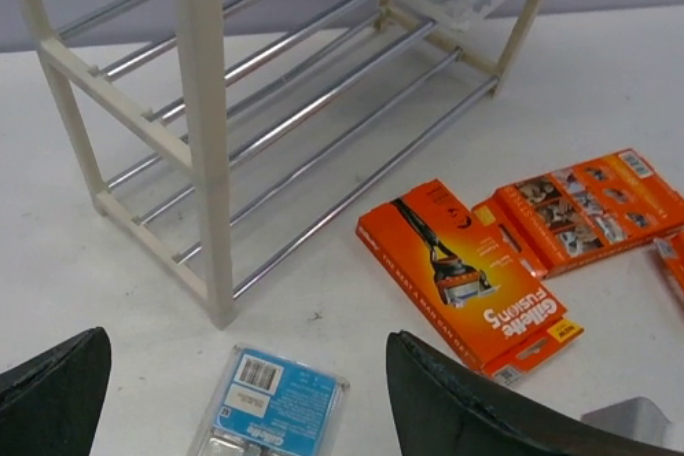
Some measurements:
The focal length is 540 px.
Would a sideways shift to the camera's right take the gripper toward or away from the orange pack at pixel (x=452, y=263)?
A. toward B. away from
A
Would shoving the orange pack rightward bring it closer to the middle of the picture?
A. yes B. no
B
